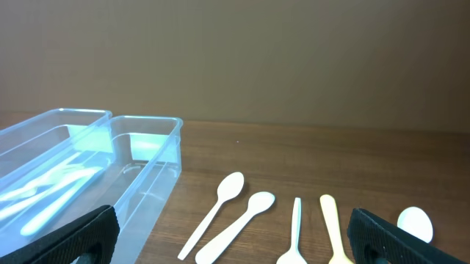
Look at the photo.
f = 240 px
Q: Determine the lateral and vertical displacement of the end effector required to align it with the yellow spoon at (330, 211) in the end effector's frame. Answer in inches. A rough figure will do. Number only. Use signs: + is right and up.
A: 6, -7
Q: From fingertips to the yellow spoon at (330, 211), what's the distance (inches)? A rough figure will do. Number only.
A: 12
